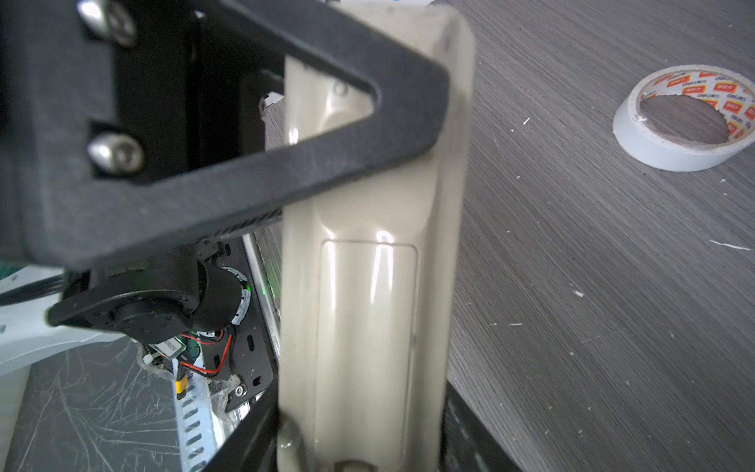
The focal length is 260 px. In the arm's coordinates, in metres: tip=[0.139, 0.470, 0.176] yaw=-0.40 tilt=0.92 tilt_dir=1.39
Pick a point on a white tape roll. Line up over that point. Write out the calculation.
White tape roll: pixel (669, 158)
Going straight down, the gripper lands at: (357, 390)
Error right in the picture ≈ 0.240 m
Error up in the picture ≈ 0.160 m
Picture right, in the arm's axes = (cos(yaw), sin(yaw)) = (cos(-0.40), sin(-0.40)) = (0.921, -0.389)
Picture up, in the arm's axes = (-sin(yaw), cos(yaw)) = (0.389, 0.921)
Move = error right · picture right + error up · picture up = 0.240 · (0.921, -0.389) + 0.160 · (0.389, 0.921) = (0.283, 0.054) m
Target = tip + move = (0.139, 0.470) + (0.283, 0.054) = (0.422, 0.524) m
Length of the move = √(0.283² + 0.054²) = 0.288 m
Lined up already (within 0.02 m)? 0.288 ≥ 0.02, so no
